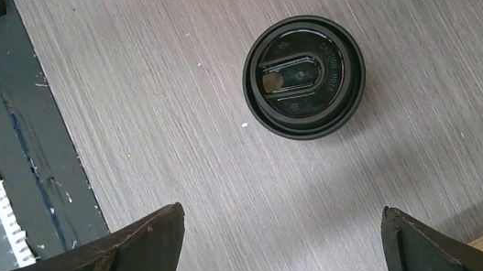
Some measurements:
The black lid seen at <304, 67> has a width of 8.3 cm.
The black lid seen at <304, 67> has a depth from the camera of 24.8 cm.
